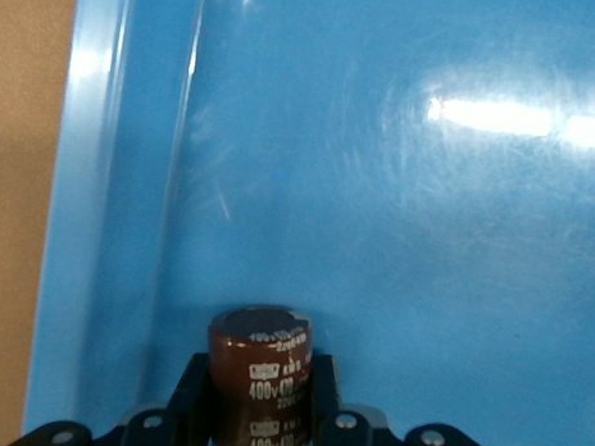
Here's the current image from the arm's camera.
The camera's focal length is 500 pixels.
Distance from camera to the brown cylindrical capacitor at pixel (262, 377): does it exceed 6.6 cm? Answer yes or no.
Yes.
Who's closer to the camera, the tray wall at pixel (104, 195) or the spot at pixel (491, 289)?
The nearer one is the tray wall at pixel (104, 195).
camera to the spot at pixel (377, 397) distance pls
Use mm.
Looks like 164 mm.
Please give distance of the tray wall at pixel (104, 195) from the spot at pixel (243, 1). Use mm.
Close to 70 mm.
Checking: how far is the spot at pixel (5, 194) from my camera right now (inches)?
Its depth is about 6.1 in.
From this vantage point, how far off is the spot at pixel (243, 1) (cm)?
It's 14.5 cm away.
